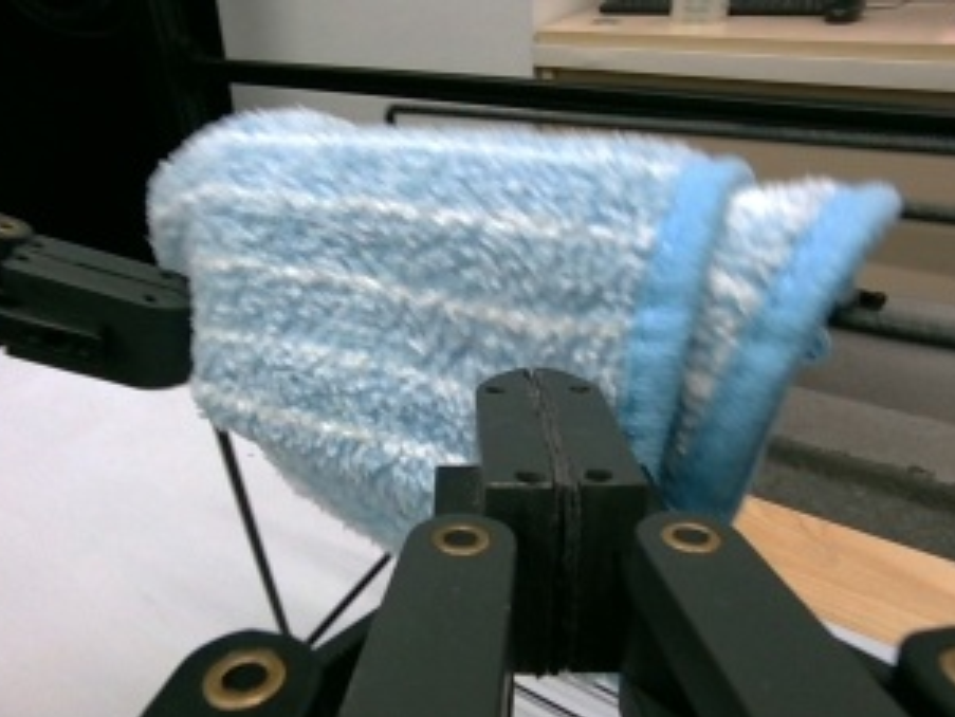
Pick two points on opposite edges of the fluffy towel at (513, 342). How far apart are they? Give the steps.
Real size ≈ 12.3 cm
Endpoints: (194, 318), (799, 364)
Apparent size = sqrt((799 - 194)^2 + (364 - 318)^2) = 607 px
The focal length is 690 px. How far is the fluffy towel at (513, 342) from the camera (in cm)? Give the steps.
Distance from the camera = focal length * real size / apparent size = 690 * 12.3 / 607 = 14.0 cm
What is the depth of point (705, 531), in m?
0.070
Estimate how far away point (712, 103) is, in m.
0.926
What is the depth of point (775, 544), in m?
0.431
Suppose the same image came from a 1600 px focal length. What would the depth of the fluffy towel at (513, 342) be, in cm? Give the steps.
Distance from the camera = focal length * real size / apparent size = 1600 * 12.3 / 607 = 32.4 cm
